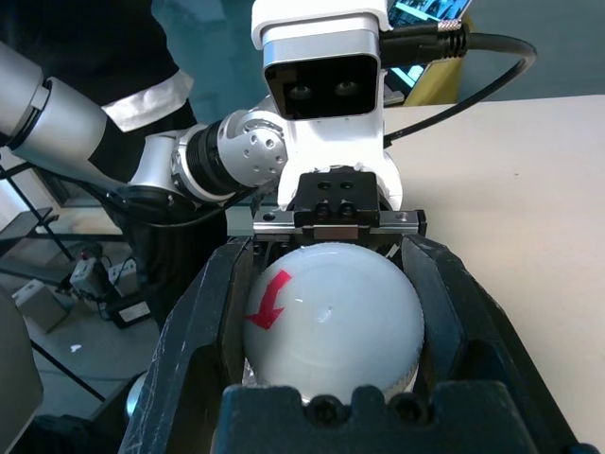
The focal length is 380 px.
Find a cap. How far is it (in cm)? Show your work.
Location: (333, 317)
Opposite edges: (246, 314), (424, 331)
Span in pixels = √((424 − 246)² + (331 − 314)²) = 179 px
Physical span ≈ 4.9 cm
Depth = focal length × physical span ÷ span in pixels = 380 × 4.9 ÷ 179 = 10.4 cm
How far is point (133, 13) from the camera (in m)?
0.739
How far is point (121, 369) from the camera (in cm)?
125.1
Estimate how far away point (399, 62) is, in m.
0.171
